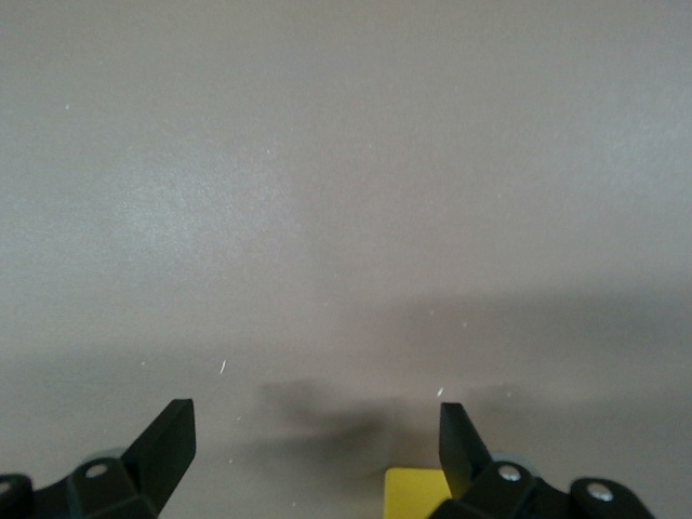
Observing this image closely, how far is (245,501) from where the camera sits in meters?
0.192

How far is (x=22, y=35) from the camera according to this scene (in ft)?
0.666

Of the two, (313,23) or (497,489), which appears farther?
(313,23)

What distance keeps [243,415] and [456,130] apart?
15.9 centimetres

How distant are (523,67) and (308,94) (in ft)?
0.306

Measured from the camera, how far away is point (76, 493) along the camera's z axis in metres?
0.098

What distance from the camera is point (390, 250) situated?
18.3 centimetres

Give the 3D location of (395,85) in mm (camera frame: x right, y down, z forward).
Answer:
(20, -77, 183)

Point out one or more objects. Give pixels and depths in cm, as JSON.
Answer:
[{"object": "block", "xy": [416, 494], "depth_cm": 16.5}]

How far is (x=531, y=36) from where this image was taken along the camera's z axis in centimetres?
17.6

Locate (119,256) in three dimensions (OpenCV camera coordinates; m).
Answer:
(-0.109, -0.002, 0.198)

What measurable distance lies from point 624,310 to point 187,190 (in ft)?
0.650

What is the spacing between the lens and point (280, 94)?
0.618ft

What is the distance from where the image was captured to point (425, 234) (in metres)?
0.182

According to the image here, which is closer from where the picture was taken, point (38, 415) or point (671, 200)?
point (671, 200)

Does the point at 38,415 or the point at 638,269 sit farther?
the point at 38,415

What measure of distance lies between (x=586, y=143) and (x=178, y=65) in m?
0.185

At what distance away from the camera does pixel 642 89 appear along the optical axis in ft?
0.561
